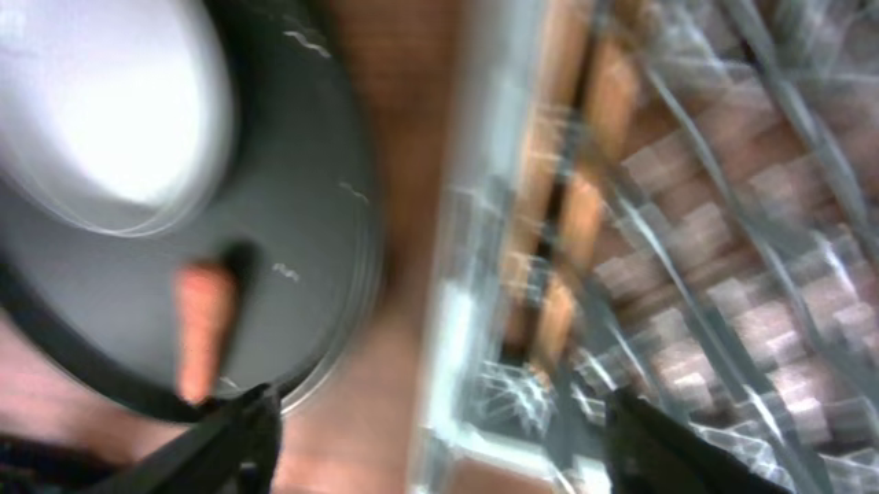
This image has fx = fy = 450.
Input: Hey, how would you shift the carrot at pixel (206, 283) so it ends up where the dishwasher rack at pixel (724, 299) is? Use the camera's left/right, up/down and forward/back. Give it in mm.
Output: right 294 mm; down 4 mm; back 56 mm
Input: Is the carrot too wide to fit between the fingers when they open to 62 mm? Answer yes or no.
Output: no
